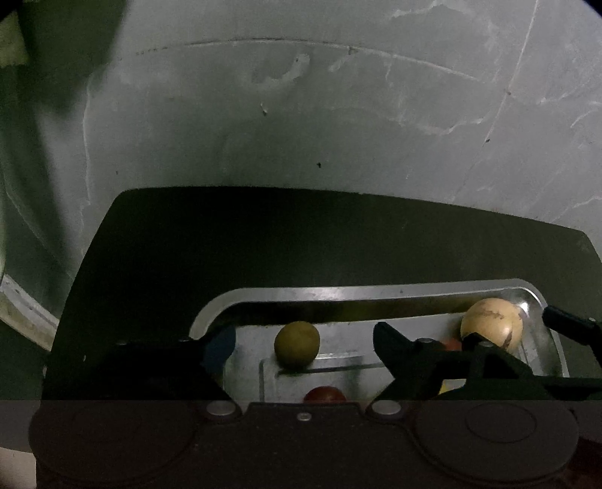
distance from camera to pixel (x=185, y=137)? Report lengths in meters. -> 0.220
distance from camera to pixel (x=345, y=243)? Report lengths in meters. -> 0.219
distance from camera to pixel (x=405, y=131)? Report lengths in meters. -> 0.218
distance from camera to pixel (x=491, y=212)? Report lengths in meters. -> 0.257
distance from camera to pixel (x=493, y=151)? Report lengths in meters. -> 0.221
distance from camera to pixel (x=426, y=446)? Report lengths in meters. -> 0.045
